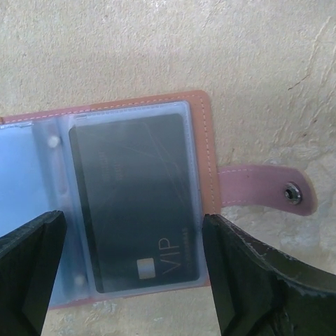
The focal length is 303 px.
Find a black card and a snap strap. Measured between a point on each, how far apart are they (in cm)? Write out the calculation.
Black card: at (134, 197), depth ≈ 15.6 cm
Snap strap: at (266, 190), depth ≈ 16.4 cm
Offset in the image plane ≈ 7.2 cm
Depth offset = 16.4 − 15.6 = 0.8 cm
Distance = √(offset in the image plane² + depth offset²) = √(7.2² + 0.8²) = 7.2 cm
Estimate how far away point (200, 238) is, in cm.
16.3
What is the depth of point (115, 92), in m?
0.150
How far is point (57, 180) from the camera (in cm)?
15.1
